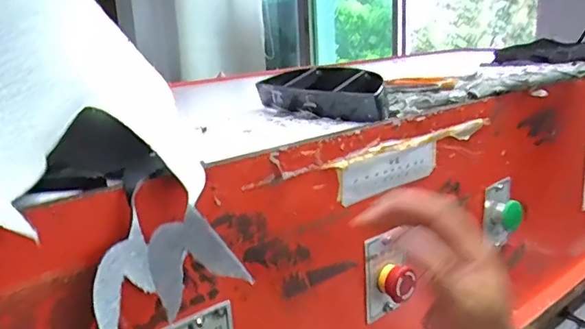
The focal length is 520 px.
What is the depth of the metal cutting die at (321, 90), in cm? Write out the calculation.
Edge pixels: (256, 87), (385, 97)
Actual size: about 14.1 cm
Apparent size = sqrt((385 - 256)^2 + (97 - 87)^2) = 129 px
Distance from the camera = focal length * actual size / apparent size = 520 * 14.1 / 129 = 56.8 cm
